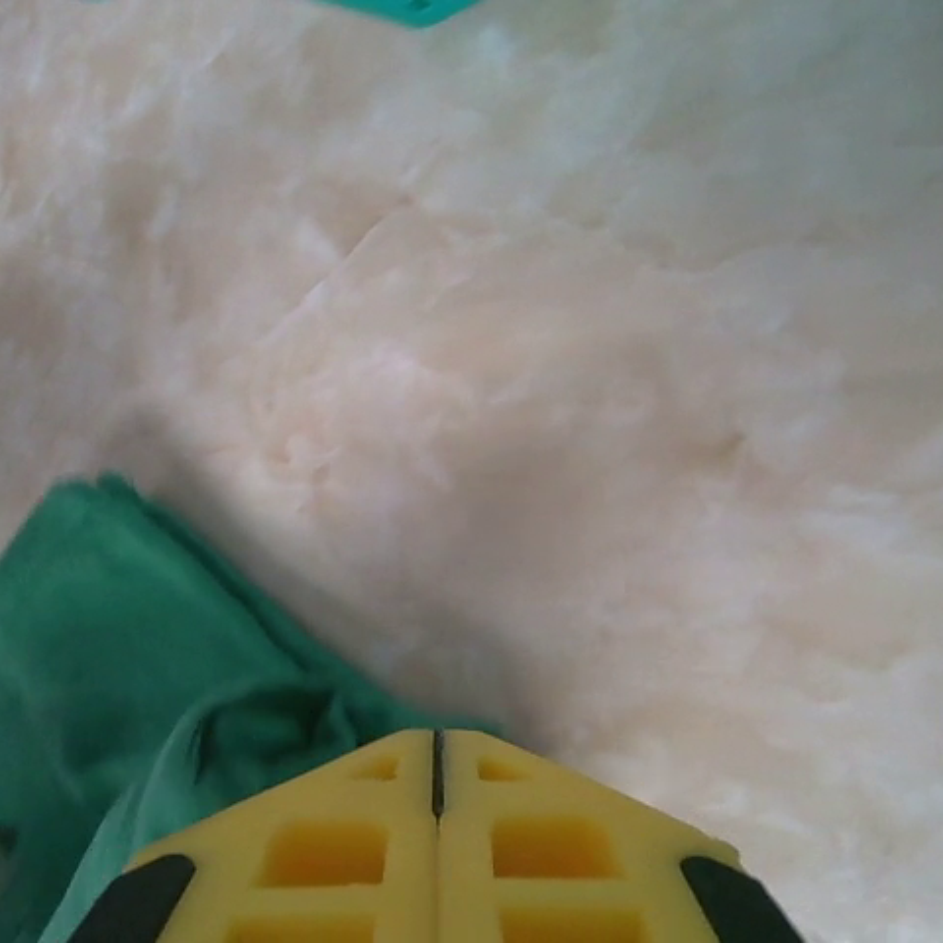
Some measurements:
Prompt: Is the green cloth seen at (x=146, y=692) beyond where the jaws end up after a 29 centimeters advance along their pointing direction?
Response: No

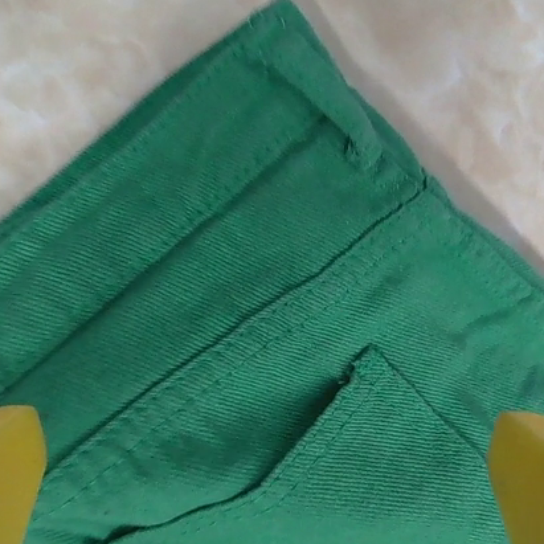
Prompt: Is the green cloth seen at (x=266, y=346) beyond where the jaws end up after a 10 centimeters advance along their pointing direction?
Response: No

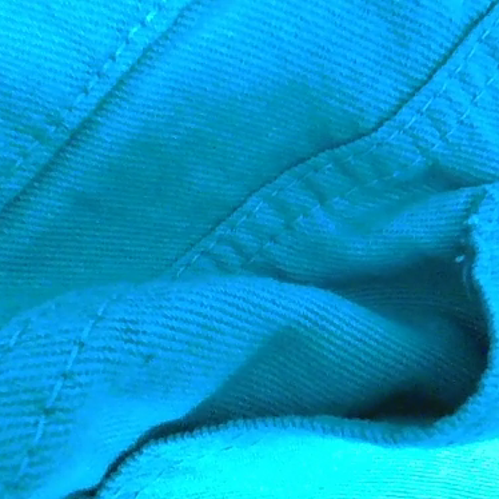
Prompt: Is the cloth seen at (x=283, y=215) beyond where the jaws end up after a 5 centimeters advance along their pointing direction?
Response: No

